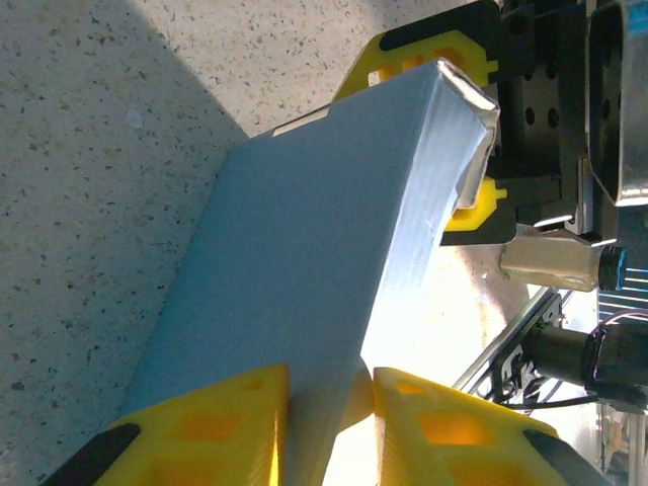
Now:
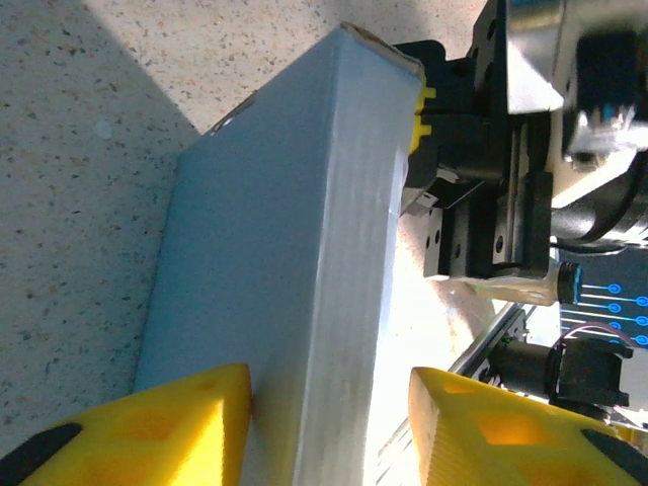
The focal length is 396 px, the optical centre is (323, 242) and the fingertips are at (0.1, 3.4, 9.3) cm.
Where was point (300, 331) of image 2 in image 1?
[343, 338]
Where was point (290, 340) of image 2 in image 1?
[332, 347]
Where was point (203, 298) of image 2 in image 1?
[237, 292]
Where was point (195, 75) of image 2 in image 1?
[224, 59]
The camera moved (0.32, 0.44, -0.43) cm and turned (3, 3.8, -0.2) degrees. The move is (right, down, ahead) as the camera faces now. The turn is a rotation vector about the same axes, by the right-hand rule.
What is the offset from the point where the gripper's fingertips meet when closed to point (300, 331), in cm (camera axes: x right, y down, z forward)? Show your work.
In image 1: (343, 338)
Lens distortion: small
With the camera's turn undone = (343, 338) rotated by (-3, -3.8, 0.2) degrees = (316, 360)
Disparity in y = 360 - 331 = 29 px
Pixels from centre = 360 - 242 = 118 px
Depth = (focal length · move down - pixels from centre · move ahead) / disparity = (396 · 0.44 - 118 · (-0.43)) / 29 = (174.24 - (-50.74)) / 29 = 224.98 / 29 = 7.8 cm
Right of the camera = (x - centre x) · depth / focal length = (300 - 323) · 7.8 / 396 = -0.5 cm
Down from the camera = (y - centre y) · depth / focal length = (331 - 242) · 7.8 / 396 = 1.8 cm
From the fingertips = (right, down, depth) - fingertips = (-0.5, 1.8, 7.8) - (0.1, 3.4, 9.3) = (-0.6, -1.6, -1.5) cm
If I closed now, would that point be between the fingertips? no
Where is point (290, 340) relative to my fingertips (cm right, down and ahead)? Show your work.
In image 1: (332, 347)
Lens distortion: small
With the camera's turn undone = (332, 347) rotated by (-3, -3.8, 0.2) degrees = (305, 370)
Disparity in y = 370 - 340 = 30 px
Pixels from centre = 370 - 242 = 128 px
Depth = (focal length · move down - pixels from centre · move ahead) / disparity = (396 · 0.44 - 128 · (-0.43)) / 30 = (174.24 - (-55.04)) / 30 = 229.28 / 30 = 7.6 cm
Right of the camera = (x - centre x) · depth / focal length = (290 - 323) · 7.6 / 396 = -0.6 cm
Down from the camera = (y - centre y) · depth / focal length = (340 - 242) · 7.6 / 396 = 1.9 cm
From the fingertips = (right, down, depth) - fingertips = (-0.6, 1.9, 7.6) - (0.1, 3.4, 9.3) = (-0.7, -1.5, -1.7) cm
If I closed now, would that point be between the fingertips? no
